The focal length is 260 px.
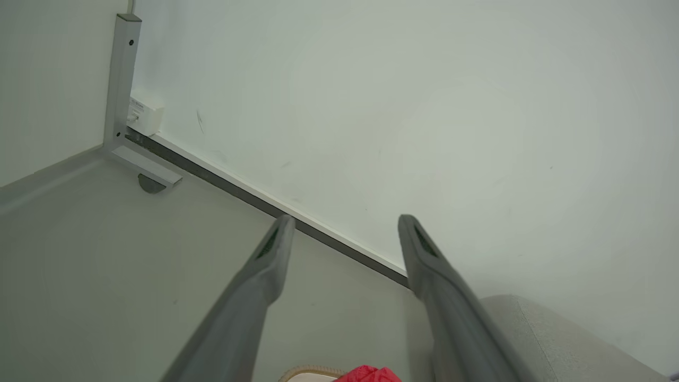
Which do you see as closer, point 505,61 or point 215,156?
point 505,61

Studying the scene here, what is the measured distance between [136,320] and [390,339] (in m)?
0.62

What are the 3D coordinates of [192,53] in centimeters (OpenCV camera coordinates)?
(-36.4, -36.8, 62.0)

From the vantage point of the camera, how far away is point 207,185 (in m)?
0.79

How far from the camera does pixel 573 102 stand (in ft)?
1.93

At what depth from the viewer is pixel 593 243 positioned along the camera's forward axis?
0.78 m

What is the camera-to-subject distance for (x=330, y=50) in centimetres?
59.0

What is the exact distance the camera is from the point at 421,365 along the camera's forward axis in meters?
0.73

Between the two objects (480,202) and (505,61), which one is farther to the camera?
(480,202)

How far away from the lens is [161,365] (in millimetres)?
429

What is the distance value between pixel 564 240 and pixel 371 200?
0.62 metres

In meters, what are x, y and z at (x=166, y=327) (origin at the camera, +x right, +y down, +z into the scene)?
(-0.329, 0.237, 0.475)

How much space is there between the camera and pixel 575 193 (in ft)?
2.30

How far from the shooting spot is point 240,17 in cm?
57.2

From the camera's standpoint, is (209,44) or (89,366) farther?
(209,44)

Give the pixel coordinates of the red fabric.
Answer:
[368,374]

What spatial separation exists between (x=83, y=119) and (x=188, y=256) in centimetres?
35.7

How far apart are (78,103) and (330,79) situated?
51.8 centimetres
